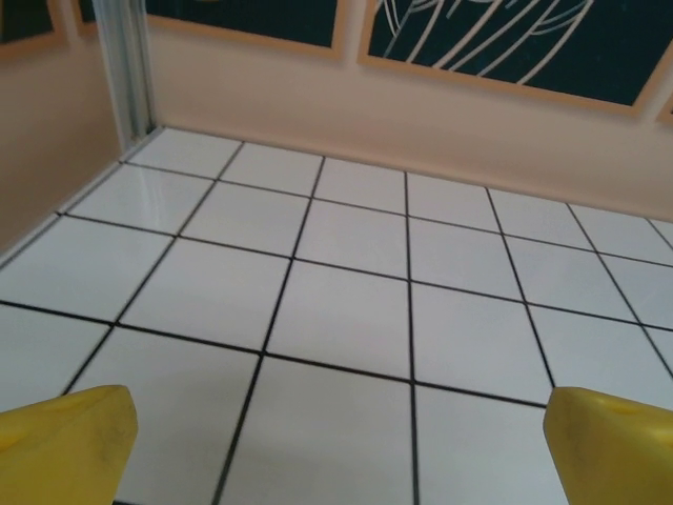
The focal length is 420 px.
Query: From the camera, how far is the point at (378, 120)?
Result: 51.5 centimetres.
Query: Is the point at (117, 392) nearer than 6 centimetres to the camera or not?
Result: Nope.
Query: The point at (331, 121) or the point at (539, 298), which one's closer?
Result: The point at (539, 298).
Query: Which is the more faraway one, the point at (432, 461) or the point at (648, 107)?
Result: The point at (648, 107).
Query: Looking at this photo, what's the depth of the point at (395, 175)?
Result: 49.5 centimetres.
Query: Say how far the point at (539, 298) is from the point at (378, 120).
Result: 28.6 centimetres.
